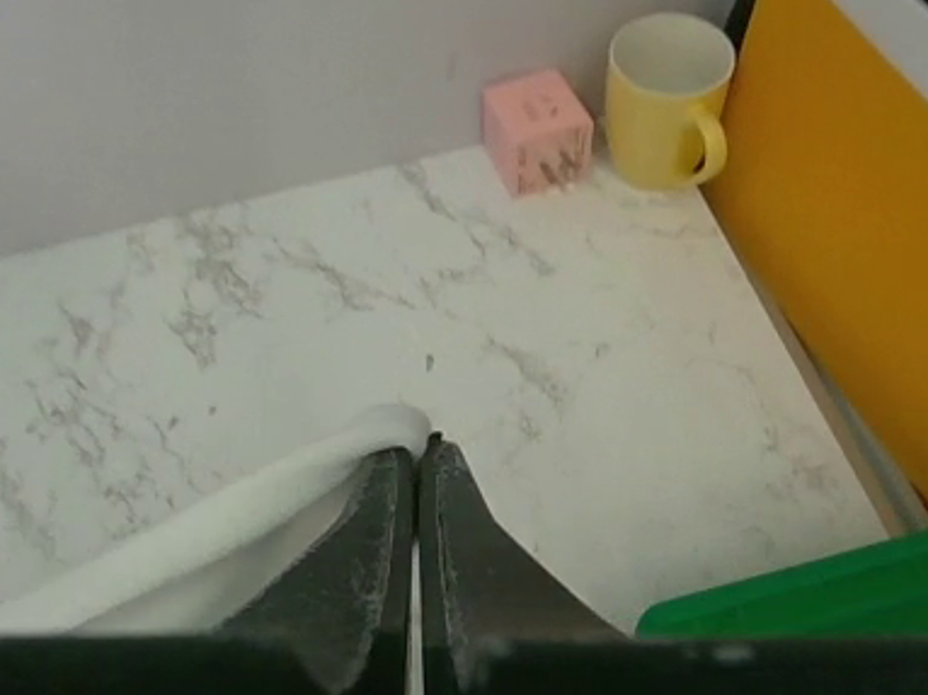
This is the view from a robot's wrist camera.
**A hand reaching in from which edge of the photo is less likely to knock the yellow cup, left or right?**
left

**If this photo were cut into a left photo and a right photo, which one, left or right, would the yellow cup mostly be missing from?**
left

